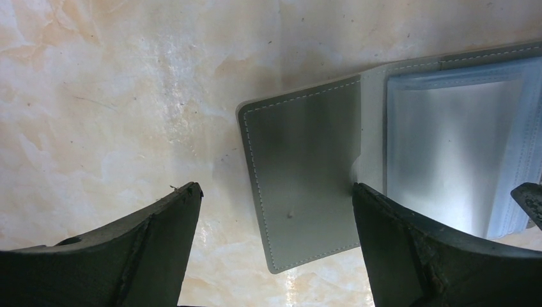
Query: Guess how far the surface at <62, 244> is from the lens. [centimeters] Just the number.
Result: 7.5
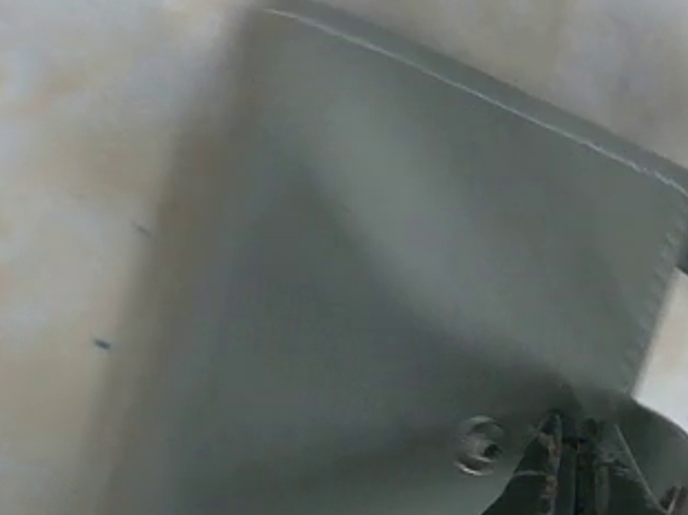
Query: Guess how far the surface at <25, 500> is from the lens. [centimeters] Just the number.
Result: 14.3
